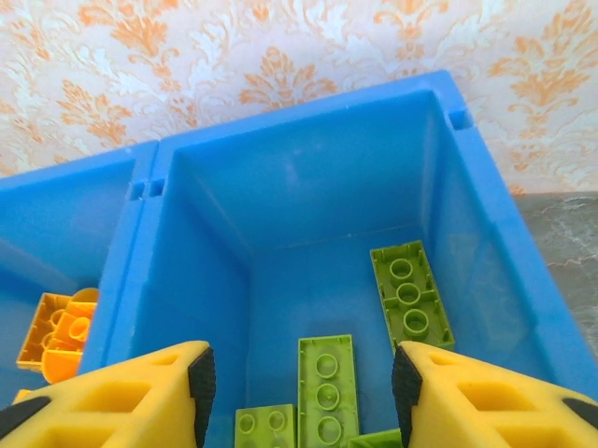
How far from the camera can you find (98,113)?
0.840ft

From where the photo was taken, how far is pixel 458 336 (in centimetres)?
19.4

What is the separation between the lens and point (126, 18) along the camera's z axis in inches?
7.69

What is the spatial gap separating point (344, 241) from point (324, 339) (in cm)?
7.3

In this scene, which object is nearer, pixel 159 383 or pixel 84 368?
pixel 159 383

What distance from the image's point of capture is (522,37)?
0.175 meters

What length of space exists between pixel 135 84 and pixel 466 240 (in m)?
0.214

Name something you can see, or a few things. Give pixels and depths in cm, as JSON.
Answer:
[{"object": "central divider", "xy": [140, 243], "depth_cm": 15.7}, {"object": "green brick", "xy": [327, 387], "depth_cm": 19.5}]

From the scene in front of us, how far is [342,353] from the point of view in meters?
0.204

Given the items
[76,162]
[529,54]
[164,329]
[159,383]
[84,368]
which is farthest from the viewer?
[76,162]

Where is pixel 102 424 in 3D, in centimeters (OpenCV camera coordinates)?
(-3.2, 3.2, 5.7)

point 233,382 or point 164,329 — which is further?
point 233,382

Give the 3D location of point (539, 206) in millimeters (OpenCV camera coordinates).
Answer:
(160, -10, 245)

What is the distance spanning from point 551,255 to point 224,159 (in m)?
0.206

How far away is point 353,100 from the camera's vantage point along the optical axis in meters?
0.179

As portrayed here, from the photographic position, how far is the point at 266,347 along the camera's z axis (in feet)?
0.751

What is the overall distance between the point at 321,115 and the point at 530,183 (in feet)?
0.538

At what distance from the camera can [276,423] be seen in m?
0.186
